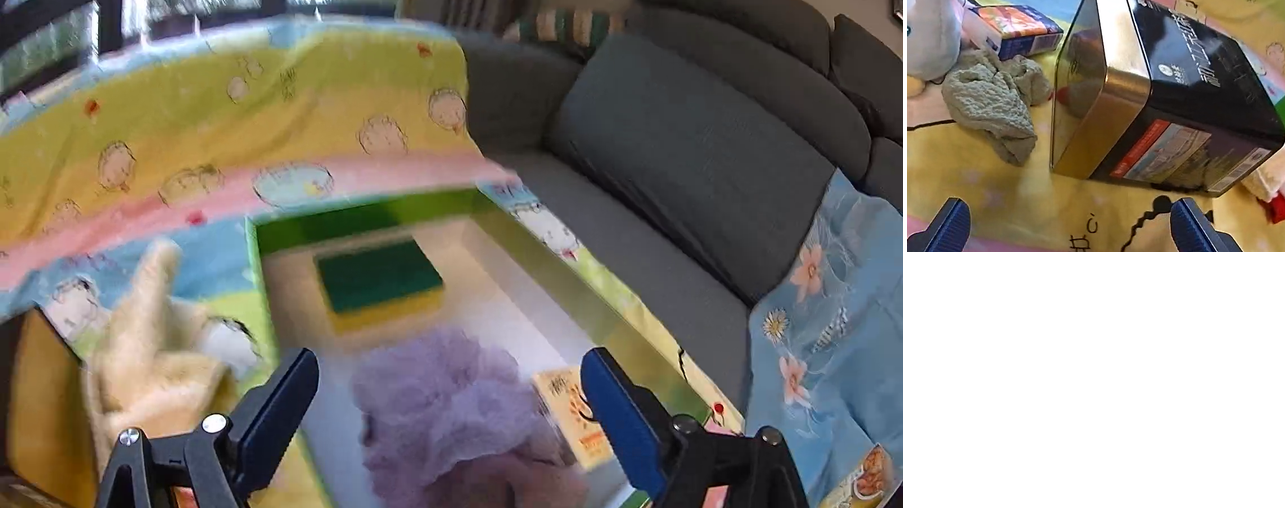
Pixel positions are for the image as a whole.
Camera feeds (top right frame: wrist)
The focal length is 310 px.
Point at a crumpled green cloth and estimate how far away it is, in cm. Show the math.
Position in the image: (999, 102)
Edges: (950, 71), (1031, 118)
Apparent span = √((1031 - 950)² + (118 - 71)²) = 94 px
Actual span ≈ 5.6 cm
Depth = focal length · actual span / apparent span = 310 · 5.6 / 94 = 18.5 cm
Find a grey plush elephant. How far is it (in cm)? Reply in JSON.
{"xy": [909, 26], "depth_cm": 15.8}
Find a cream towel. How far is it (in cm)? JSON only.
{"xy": [1278, 177], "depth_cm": 25.0}
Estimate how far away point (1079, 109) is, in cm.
17.1
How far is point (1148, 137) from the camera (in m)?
0.166
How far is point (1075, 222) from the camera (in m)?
0.183
